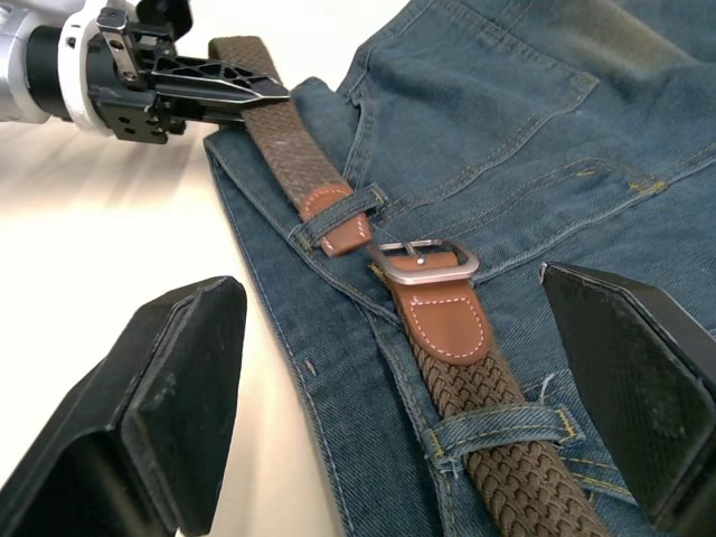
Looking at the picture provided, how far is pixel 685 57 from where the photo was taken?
0.973ft

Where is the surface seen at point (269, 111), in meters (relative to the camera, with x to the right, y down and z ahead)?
(-0.054, -0.093, 0.266)

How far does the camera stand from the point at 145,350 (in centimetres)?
6.4

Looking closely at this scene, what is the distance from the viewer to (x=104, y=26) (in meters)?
0.211

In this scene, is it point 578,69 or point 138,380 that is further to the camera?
point 578,69

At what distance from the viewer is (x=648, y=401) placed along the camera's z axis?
0.067m

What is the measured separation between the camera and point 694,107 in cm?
26.9

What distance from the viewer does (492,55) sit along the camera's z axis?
1.111 ft

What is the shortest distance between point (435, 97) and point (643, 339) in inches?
11.38

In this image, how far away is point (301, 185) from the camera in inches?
9.40

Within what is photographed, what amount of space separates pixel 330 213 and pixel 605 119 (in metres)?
0.199

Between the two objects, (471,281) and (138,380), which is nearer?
(138,380)

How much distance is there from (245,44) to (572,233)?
9.66 inches

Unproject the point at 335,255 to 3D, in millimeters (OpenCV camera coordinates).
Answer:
(-12, -4, 221)

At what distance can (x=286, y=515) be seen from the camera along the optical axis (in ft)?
0.509

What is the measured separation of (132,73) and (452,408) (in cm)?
23.0

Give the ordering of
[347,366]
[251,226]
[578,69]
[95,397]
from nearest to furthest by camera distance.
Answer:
[95,397], [347,366], [251,226], [578,69]

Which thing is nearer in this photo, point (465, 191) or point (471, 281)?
point (471, 281)

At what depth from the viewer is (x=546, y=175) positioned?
25.2cm

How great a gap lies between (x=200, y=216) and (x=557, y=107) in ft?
0.822

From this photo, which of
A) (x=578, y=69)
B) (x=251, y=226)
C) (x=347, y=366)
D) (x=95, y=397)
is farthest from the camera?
(x=578, y=69)

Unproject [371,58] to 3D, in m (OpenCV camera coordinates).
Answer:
(0.011, -0.170, 0.361)

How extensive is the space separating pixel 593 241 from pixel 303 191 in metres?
0.149
